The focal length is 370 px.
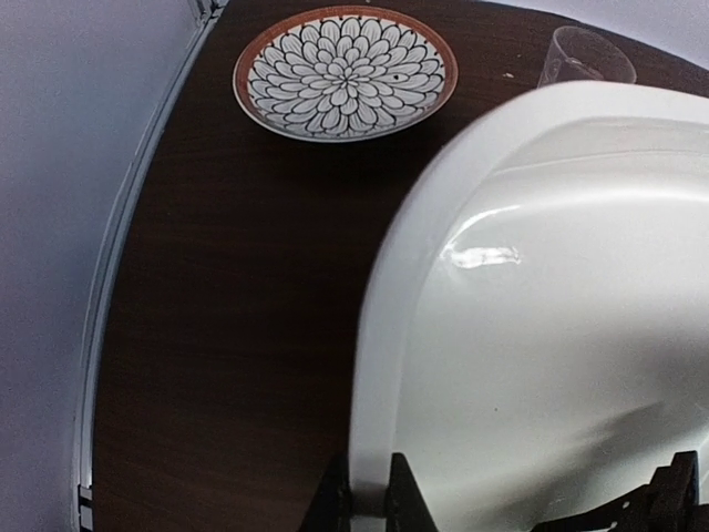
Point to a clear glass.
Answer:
(585, 57)

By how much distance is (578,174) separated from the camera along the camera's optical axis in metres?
0.126

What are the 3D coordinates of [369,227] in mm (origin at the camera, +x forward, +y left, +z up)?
(282, -4, 38)

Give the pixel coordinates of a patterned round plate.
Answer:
(346, 71)

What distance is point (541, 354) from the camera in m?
0.152

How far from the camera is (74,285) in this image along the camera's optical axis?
25.7cm

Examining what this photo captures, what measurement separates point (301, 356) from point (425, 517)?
0.195m

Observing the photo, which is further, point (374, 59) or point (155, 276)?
point (374, 59)

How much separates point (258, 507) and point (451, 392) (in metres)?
0.165

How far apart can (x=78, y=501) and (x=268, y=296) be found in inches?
10.01

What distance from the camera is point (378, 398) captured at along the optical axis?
2.98 inches

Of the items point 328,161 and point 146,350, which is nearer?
point 146,350

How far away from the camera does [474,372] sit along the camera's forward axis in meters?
0.151

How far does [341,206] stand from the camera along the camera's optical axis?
28.9 centimetres

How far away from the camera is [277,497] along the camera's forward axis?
8.53 inches

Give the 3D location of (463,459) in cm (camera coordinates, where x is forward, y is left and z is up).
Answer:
(16.2, -4.8, -8.8)

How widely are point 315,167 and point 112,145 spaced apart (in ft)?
0.691

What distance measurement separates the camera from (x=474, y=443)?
16.1 centimetres

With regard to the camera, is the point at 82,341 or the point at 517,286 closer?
the point at 517,286
